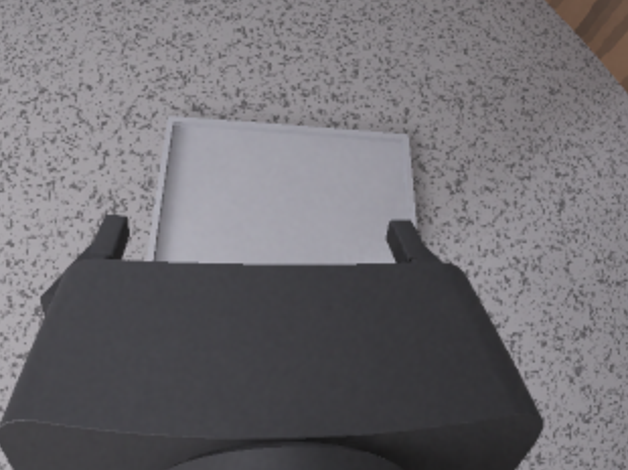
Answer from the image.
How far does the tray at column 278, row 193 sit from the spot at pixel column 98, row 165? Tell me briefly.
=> About 0.184 metres.
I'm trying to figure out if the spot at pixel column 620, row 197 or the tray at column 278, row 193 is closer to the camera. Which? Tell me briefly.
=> The tray at column 278, row 193, by the look of it.
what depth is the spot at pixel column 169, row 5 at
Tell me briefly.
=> 0.546 metres, roughly.
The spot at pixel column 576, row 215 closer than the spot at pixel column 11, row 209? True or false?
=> false
